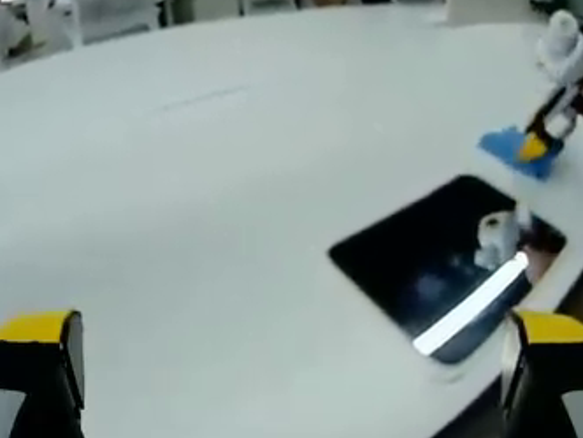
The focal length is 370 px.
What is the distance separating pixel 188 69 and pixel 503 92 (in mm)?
681

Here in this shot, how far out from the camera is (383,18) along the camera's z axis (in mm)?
1185

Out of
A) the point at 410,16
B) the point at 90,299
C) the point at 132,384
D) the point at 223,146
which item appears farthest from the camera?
the point at 410,16

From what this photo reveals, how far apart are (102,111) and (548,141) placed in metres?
0.709

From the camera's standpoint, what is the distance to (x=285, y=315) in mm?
293

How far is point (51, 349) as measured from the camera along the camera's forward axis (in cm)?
8.2

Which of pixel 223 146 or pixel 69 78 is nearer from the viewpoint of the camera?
pixel 223 146

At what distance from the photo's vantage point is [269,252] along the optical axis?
34.6 cm

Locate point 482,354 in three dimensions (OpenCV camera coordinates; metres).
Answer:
(0.148, 0.113, 0.254)

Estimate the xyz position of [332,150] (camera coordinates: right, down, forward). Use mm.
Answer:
(55, -89, 483)

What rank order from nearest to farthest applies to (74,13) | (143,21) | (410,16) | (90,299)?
(90,299)
(410,16)
(74,13)
(143,21)

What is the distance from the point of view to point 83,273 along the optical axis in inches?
12.45

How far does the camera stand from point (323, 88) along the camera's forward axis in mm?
648

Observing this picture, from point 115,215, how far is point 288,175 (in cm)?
20.6

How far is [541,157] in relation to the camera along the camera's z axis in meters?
0.418

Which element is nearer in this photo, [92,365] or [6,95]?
[92,365]

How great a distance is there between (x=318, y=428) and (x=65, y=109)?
0.679 metres

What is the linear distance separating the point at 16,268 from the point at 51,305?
7.5cm

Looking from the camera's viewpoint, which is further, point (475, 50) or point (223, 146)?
point (475, 50)

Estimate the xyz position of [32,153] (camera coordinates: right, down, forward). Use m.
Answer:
(-0.406, -0.083, 0.477)

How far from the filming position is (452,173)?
0.439 meters

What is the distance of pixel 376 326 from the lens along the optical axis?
283mm

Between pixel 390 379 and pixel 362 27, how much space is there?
1081 mm
